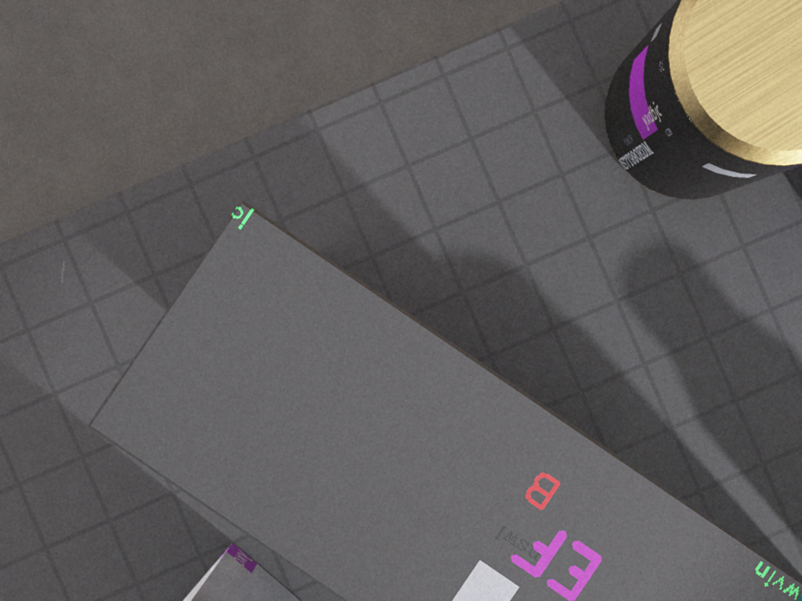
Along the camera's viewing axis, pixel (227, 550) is 16.2 inches out.
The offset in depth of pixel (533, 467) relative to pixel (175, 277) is -7.9 inches.
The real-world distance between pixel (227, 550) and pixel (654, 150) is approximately 9.4 inches.
